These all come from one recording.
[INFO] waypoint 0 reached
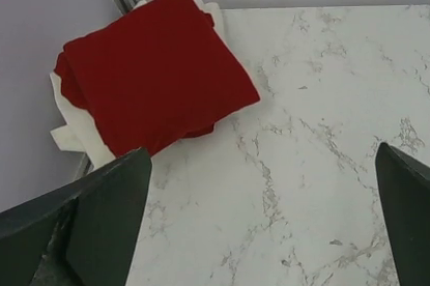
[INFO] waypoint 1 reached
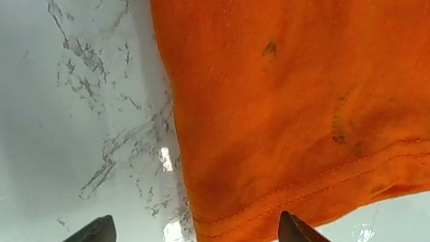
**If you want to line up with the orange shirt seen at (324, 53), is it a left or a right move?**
right

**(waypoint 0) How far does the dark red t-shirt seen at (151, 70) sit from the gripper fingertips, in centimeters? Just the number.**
39.6

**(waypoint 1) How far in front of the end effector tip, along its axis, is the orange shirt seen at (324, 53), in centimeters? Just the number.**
4.9

